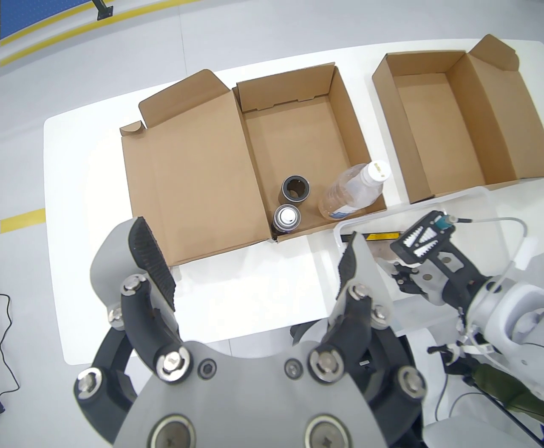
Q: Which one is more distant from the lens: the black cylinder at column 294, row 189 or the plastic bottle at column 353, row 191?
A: the black cylinder
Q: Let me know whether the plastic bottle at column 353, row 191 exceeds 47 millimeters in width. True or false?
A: true
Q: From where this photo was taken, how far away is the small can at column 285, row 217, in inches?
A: 12.8 inches
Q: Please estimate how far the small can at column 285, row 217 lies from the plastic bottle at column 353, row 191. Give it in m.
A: 0.106 meters
